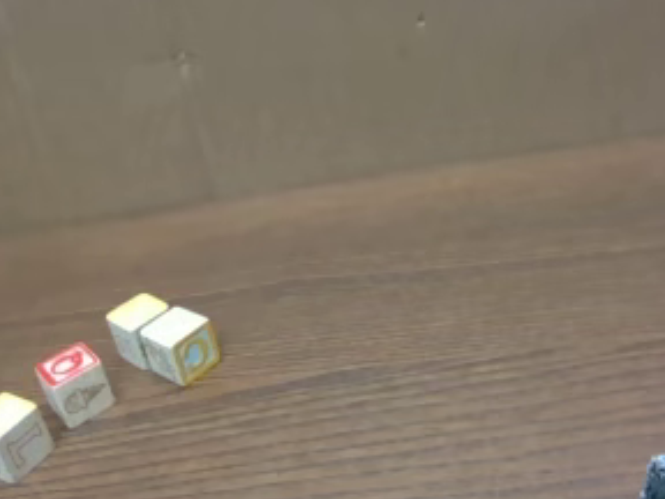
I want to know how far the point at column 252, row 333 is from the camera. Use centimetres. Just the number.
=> 46.1
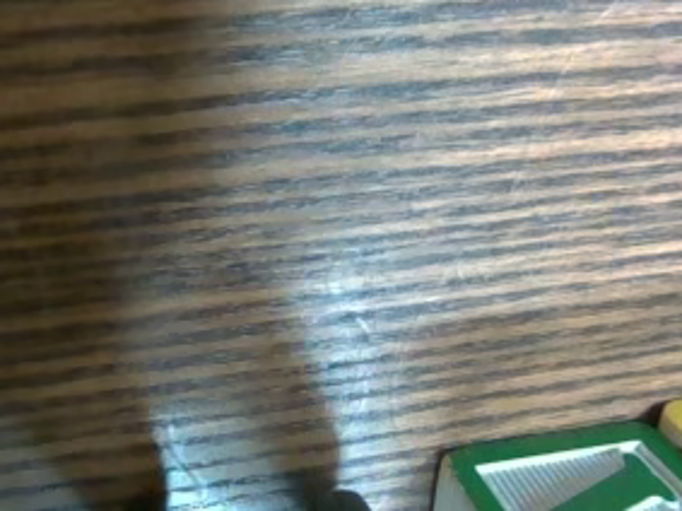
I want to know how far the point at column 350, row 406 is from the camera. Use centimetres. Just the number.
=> 9.5
